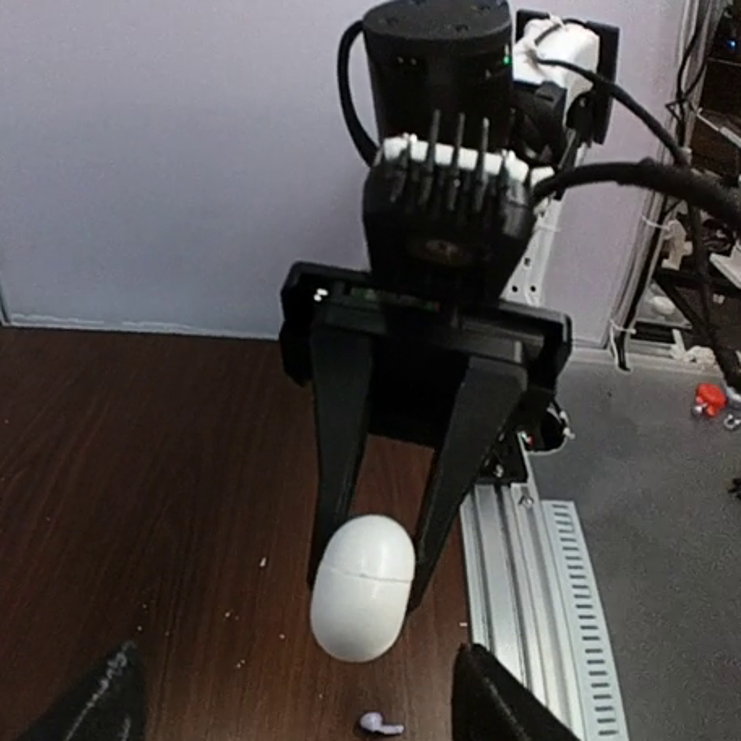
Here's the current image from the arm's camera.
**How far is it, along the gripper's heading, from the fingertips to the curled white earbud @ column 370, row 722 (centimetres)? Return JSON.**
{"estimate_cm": 15.1}

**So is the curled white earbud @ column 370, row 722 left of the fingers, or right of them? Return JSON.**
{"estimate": "right"}

